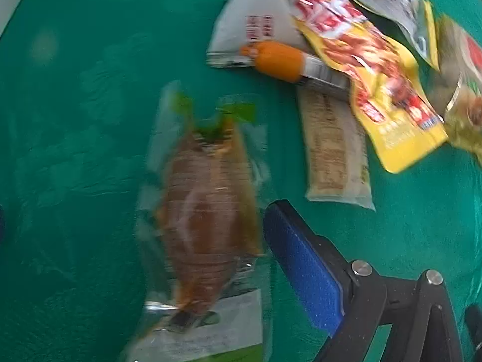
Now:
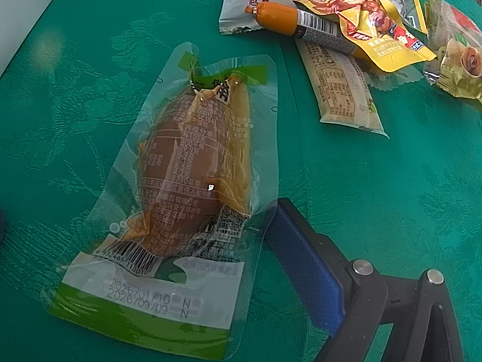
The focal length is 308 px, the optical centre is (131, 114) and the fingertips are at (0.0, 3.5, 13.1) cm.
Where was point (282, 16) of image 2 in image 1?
[285, 62]
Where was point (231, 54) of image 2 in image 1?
[220, 93]
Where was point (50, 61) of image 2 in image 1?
[11, 106]
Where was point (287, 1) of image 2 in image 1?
[292, 36]
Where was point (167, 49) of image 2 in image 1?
[147, 90]
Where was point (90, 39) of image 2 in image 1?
[56, 74]
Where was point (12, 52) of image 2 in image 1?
out of view
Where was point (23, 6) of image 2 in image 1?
out of view
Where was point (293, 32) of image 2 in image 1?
[295, 80]
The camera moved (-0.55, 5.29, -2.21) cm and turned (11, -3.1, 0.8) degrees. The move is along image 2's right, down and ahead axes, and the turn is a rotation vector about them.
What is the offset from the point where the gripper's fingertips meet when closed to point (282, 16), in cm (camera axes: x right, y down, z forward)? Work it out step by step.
In image 1: (285, 62)
Lens distortion: too large to triangulate
Depth by eye ≈ 14.6 cm
Right of the camera ≈ 8.2 cm
Down from the camera ≈ -5.3 cm
From the fingertips = (right, down, depth) - fingertips = (8.2, -5.3, 14.6) - (0.0, 3.5, 13.1) = (8.2, -8.8, 1.5) cm
Between the fingers? no
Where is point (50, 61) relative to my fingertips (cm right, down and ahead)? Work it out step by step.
In image 1: (11, 106)
Lens distortion: small
Corrected for the turn = (11, 106) rotated by (-11, 3.1, -0.8) degrees = (29, 167)
Disparity in y = 167 - 61 = 106 px
Pixels from centre = 167 - 114 = 53 px
Depth = (focal length * move down - pixels from centre * move ahead) / disparity = (308 * 5.29 - 53 * (-2.21)) / 106 = (1629.32 - (-117.13)) / 106 = 1746.45 / 106 = 16.5 cm
Right of the camera ≈ -4.5 cm
Down from the camera ≈ -2.9 cm
From the fingertips = (right, down, depth) - fingertips = (-4.5, -2.9, 16.5) - (0.0, 3.5, 13.1) = (-4.5, -6.4, 3.4) cm
Between the fingers? no
